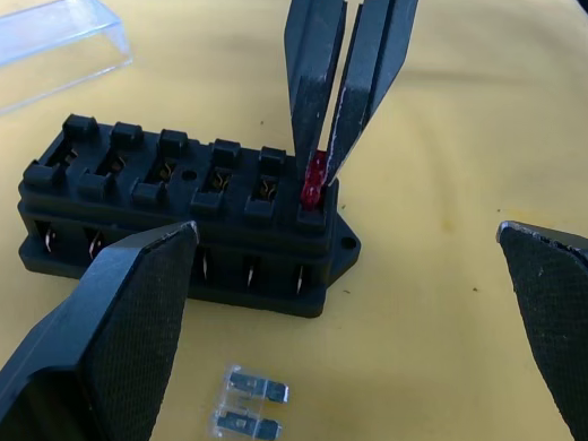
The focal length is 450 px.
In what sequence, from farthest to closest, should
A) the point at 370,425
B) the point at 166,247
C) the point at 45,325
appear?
the point at 370,425 > the point at 166,247 > the point at 45,325

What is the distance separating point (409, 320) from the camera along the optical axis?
150mm

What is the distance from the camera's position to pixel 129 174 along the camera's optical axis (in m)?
0.146

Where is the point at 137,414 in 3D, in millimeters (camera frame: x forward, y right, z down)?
(72, -25, 31)

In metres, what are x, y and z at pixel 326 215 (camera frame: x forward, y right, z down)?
(0.135, 0.010, -0.002)

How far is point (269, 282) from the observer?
0.481ft

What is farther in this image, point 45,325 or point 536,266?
point 536,266

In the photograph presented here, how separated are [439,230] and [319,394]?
0.260 feet

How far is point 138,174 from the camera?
146 mm

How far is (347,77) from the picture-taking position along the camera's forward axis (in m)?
0.120

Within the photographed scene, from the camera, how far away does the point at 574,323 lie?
0.244 ft

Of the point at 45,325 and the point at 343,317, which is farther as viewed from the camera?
the point at 343,317

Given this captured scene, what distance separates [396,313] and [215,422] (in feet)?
0.218

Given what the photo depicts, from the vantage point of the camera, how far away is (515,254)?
0.097 metres

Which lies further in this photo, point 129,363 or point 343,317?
point 343,317

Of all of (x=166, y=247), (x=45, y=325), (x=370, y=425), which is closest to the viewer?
(x=45, y=325)

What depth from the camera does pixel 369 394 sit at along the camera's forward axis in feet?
0.440

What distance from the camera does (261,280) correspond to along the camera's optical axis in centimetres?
14.7

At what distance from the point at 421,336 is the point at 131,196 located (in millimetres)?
102

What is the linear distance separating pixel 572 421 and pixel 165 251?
7.8cm

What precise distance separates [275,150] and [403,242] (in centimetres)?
6.1

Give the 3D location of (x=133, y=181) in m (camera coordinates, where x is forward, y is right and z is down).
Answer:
(0.144, -0.051, -0.013)

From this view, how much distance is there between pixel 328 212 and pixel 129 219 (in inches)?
2.42
